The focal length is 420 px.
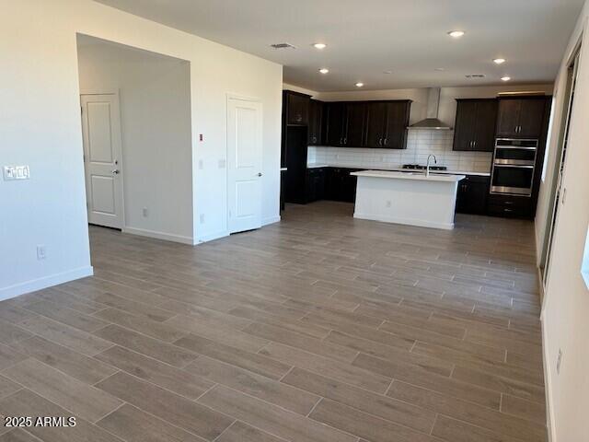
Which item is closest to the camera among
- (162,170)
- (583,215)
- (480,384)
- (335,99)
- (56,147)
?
(583,215)

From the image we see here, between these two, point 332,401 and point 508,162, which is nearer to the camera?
point 332,401

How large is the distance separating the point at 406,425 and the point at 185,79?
4.77 metres

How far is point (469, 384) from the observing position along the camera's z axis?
2561 millimetres

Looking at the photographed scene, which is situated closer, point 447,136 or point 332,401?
point 332,401

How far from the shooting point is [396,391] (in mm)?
2471

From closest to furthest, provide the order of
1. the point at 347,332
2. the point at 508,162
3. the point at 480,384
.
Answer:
the point at 480,384, the point at 347,332, the point at 508,162

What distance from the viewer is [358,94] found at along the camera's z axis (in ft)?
33.9

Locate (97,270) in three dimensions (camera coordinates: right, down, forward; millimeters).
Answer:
(-2160, 539, 4543)

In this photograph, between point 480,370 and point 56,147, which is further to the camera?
point 56,147

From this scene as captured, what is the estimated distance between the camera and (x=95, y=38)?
13.6ft

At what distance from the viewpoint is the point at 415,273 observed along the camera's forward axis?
188 inches

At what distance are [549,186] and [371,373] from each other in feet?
12.5

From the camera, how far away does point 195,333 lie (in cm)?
313

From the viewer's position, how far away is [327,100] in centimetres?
1074

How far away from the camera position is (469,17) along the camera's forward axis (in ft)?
13.6

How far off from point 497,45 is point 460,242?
2.76 m

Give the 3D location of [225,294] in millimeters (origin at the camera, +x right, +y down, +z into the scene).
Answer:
(-661, 696, 3951)

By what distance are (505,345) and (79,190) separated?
13.3 ft

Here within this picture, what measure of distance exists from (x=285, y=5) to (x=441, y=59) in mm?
3168

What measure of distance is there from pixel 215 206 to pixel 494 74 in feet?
17.8

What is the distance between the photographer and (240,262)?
16.3ft

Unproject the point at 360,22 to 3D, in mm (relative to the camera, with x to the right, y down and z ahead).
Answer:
(702, -2116, 4430)
